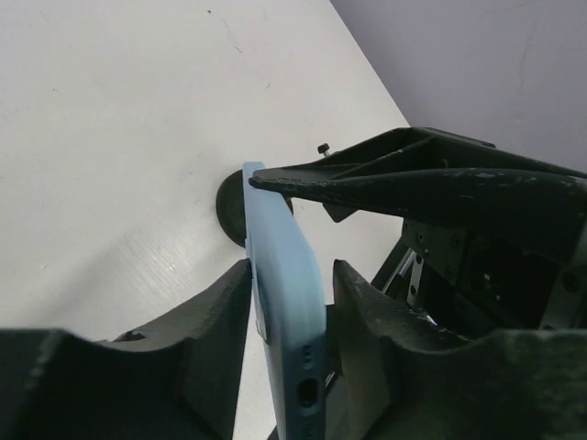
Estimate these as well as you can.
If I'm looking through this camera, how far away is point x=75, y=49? 39.7 centimetres.
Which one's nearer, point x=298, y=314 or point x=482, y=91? Point x=298, y=314.
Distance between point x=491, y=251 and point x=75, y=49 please 46.1 centimetres.
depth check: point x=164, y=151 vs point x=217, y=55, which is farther Point x=217, y=55.
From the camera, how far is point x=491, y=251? 14.4 centimetres.
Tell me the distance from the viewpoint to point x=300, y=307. 8.8 centimetres.
